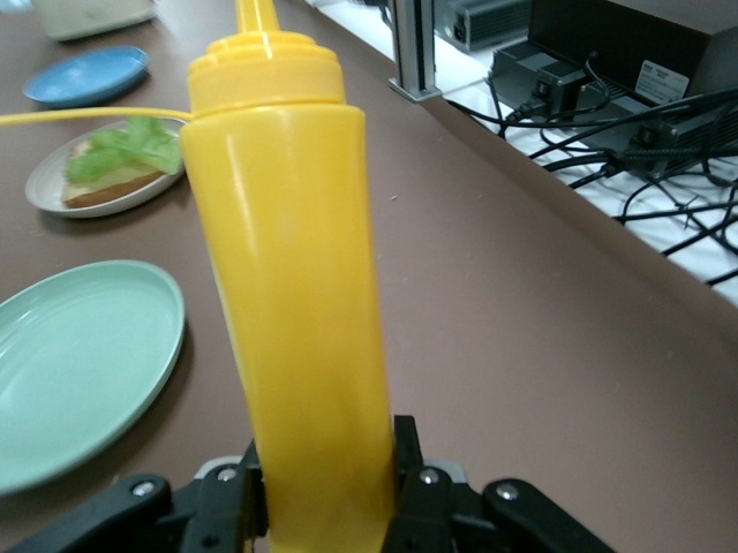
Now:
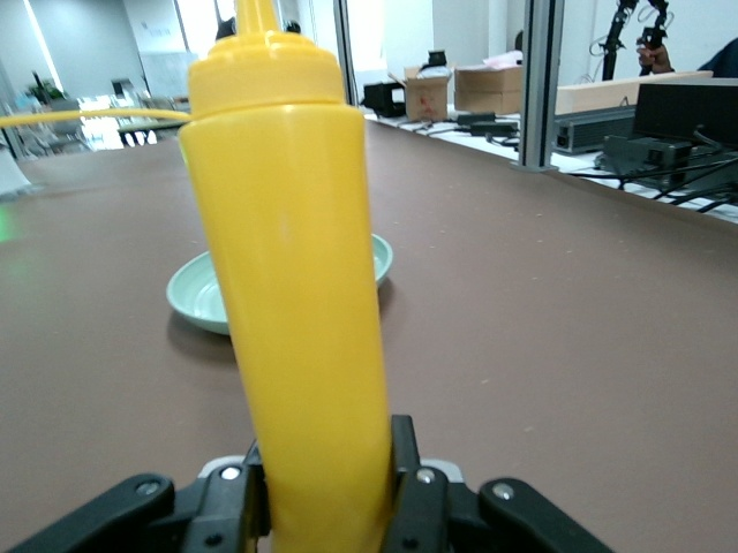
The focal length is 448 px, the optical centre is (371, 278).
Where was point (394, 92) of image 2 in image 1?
out of view
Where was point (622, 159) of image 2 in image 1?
[510, 83]
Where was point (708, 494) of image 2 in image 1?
out of view
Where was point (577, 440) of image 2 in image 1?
out of view
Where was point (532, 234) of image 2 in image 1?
[373, 244]
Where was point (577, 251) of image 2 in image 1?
[414, 280]
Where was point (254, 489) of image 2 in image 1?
on the gripper
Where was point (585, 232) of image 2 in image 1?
[434, 237]
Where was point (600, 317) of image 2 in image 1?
hidden
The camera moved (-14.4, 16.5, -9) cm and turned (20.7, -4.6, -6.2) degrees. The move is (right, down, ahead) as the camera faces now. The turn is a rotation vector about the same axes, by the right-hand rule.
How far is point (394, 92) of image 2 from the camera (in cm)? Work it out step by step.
Same point in image 1: out of view, so can't triangulate
Estimated depth ≈ 163.9 cm
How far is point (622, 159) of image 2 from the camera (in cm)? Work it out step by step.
Same point in image 1: (510, 83)
Lens distortion: small
Without the rotation = (510, 83) rotated by (-20.7, 4.6, 6.2) degrees = (549, 270)
Shift in y = 270 - 159 = 111 px
Pixels from centre = 270 - 278 = -8 px
Depth = (focal length * move down - pixels from centre * move ahead) / shift = (448 * 16.5 - (-8) * (-9)) / 111 = (7392 - 72) / 111 = 7320 / 111 = 65.9 cm
